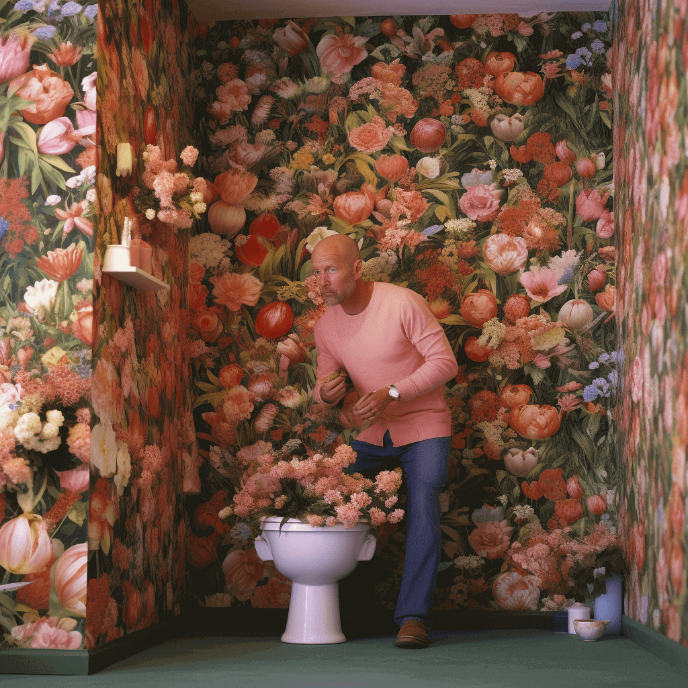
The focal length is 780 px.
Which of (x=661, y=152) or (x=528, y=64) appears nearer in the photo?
(x=661, y=152)

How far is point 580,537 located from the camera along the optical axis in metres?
3.36

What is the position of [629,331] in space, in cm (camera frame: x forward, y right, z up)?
(318, 117, 5)

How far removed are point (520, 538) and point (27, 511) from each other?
2.03 m

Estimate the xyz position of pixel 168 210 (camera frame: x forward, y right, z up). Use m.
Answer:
(2.75, -0.62, 0.47)

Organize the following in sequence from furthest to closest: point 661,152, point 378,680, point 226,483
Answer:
point 226,483
point 661,152
point 378,680

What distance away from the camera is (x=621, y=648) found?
2.83 m

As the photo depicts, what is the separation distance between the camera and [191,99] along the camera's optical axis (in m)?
3.66

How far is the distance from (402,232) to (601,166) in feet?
3.12

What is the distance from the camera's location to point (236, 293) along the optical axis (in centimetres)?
360

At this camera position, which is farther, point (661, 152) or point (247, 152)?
point (247, 152)

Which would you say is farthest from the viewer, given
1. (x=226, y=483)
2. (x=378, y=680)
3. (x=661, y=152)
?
(x=226, y=483)

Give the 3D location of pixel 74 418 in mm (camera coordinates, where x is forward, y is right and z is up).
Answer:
(2365, -818, -227)

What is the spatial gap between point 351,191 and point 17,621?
225 cm

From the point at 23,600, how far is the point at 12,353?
0.74m

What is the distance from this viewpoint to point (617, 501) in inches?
132

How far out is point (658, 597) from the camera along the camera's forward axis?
8.81 feet

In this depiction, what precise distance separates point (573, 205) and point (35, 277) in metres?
2.32

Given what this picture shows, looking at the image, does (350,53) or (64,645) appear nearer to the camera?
(64,645)

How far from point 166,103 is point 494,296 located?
64.7 inches

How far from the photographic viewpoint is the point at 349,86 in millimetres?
3664

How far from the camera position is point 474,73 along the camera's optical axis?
362 centimetres

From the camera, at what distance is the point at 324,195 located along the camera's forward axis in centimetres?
362
